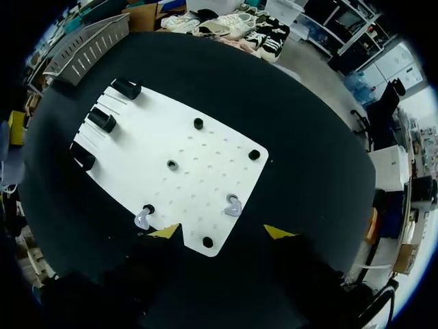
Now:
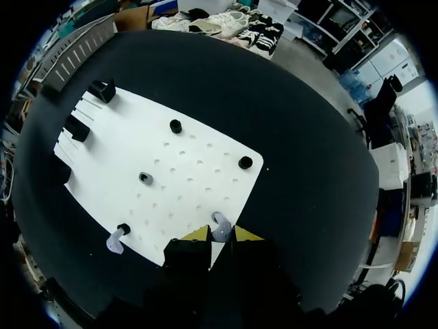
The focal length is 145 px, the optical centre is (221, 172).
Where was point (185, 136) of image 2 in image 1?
[206, 131]
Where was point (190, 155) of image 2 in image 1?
[210, 147]
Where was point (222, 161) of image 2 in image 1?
[235, 153]
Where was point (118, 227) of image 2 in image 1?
[144, 207]
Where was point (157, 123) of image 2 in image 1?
[181, 120]
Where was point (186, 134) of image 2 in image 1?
[207, 130]
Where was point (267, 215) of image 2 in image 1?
[271, 199]
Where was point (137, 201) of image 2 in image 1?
[163, 185]
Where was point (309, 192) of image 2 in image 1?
[307, 183]
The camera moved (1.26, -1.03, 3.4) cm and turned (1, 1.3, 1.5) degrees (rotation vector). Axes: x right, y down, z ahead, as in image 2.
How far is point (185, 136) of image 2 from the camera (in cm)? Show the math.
Match in image 1: (206, 131)
Lens distortion: small
Without the rotation = (206, 131) rotated by (-1, -1.3, -1.5) degrees = (202, 134)
Parallax in x = 202 - 185 = 17 px
Pixels from centre = 202 - 221 = -19 px
Depth = (focal length * move right - pixels from centre * move ahead) / parallax = (145 * 1.26 - (-19) * 3.4) / 17 = (182.7 - (-64.6)) / 17 = 247.3 / 17 = 14.5 cm
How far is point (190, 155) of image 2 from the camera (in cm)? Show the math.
Match in image 1: (210, 147)
Lens distortion: small
Without the rotation = (210, 147) rotated by (-1, -1.3, -1.5) degrees = (206, 150)
Parallax in x = 206 - 190 = 16 px
Pixels from centre = 206 - 221 = -15 px
Depth = (focal length * move right - pixels from centre * move ahead) / parallax = (145 * 1.26 - (-15) * 3.4) / 16 = (182.7 - (-51)) / 16 = 233.7 / 16 = 14.6 cm
